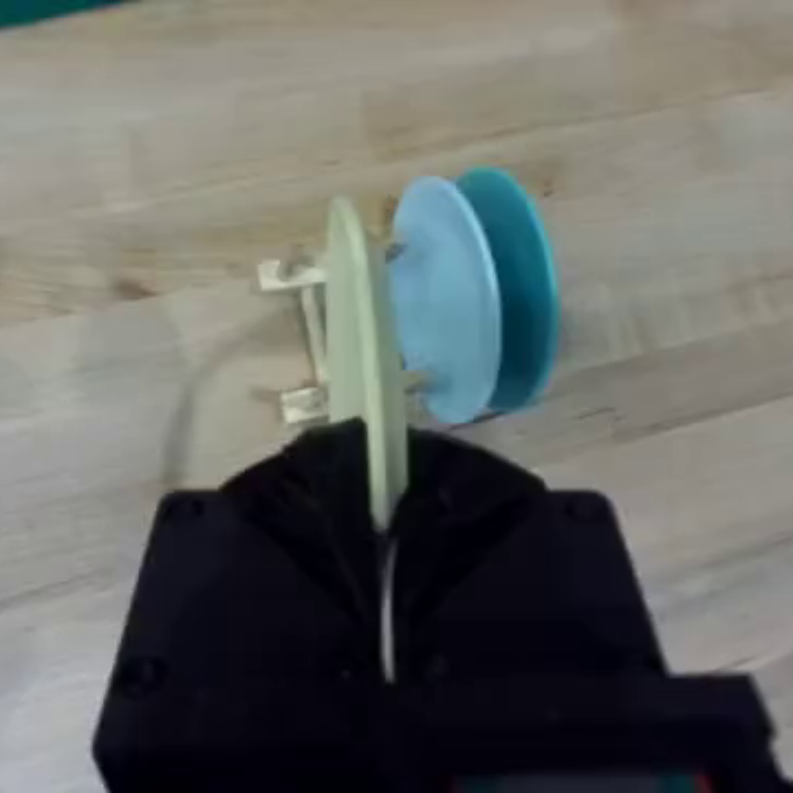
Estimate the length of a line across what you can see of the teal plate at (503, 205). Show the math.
Actual size ≈ 10.1 cm
Edges: (497, 168), (531, 399)
Size in the image = √((531 - 497)² + (399 - 168)²) = 233 px
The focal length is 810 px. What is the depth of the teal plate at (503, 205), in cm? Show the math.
Depth = focal length × actual size / size in the image = 810 × 10.1 / 233 = 35.1 cm
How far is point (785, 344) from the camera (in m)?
0.48
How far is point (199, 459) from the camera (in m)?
0.41
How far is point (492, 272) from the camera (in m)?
0.32
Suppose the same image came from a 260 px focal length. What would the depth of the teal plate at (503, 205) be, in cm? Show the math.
Depth = focal length × actual size / size in the image = 260 × 10.1 / 233 = 11.3 cm
